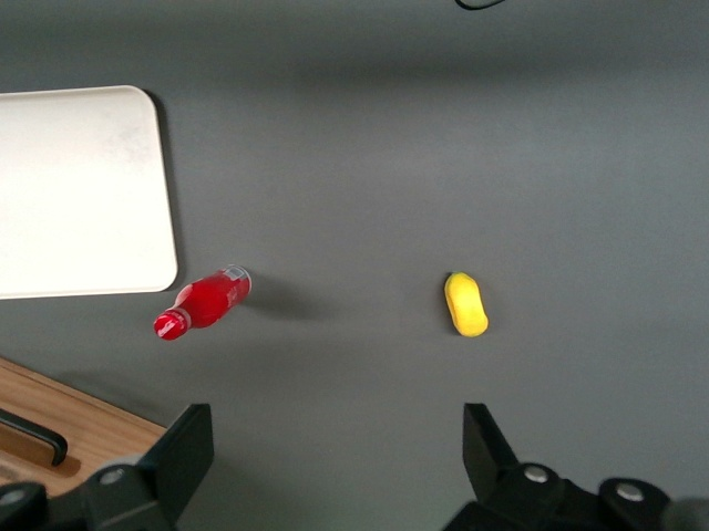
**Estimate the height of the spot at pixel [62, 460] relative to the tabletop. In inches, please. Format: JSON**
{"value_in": 4.5}

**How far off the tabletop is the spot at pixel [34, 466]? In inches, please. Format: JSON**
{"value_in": 5.1}

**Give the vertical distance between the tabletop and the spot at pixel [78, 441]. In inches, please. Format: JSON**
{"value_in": 3.0}

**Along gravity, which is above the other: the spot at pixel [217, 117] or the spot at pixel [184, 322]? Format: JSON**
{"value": "spot at pixel [184, 322]"}

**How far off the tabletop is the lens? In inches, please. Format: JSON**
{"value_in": 22.4}

